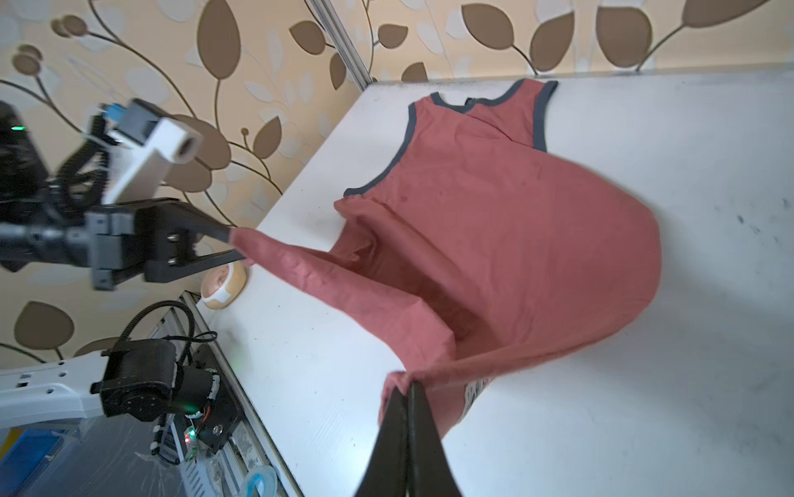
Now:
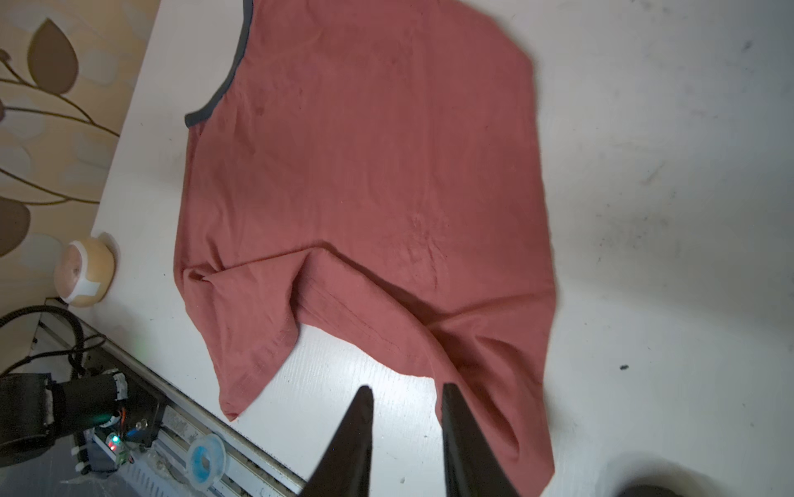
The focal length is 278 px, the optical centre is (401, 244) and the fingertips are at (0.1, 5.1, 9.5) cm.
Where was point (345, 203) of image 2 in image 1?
[466, 282]
